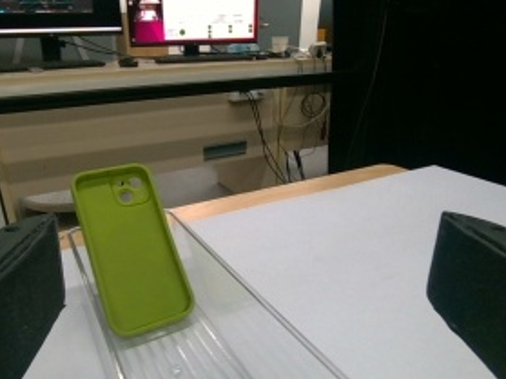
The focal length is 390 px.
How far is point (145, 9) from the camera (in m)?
1.738
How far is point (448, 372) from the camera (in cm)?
28.3
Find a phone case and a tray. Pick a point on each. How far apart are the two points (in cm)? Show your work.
Phone case: at (144, 289), depth ≈ 33.5 cm
Tray: at (225, 367), depth ≈ 28.9 cm
Offset across the image ≈ 8.2 cm
Depth offset = 33.5 - 28.9 = 4.6 cm
Distance = sqrt(offset across the image^2 + depth offset^2) = sqrt(8.2^2 + 4.6^2) = 9.4 cm
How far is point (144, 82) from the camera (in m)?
1.459
